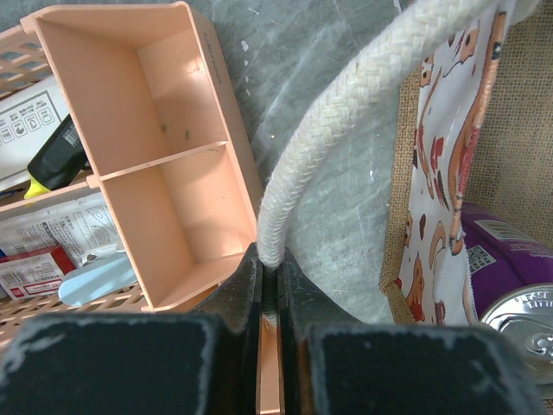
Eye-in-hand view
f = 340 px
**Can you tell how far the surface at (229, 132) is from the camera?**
about 20.7 centimeters

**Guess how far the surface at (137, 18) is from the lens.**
about 19.2 centimeters

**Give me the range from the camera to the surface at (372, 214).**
about 24.9 centimeters

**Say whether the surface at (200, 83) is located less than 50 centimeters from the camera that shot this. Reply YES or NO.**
YES

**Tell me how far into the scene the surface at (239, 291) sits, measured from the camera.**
about 9.5 centimeters

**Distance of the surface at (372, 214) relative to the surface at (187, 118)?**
about 15.4 centimeters

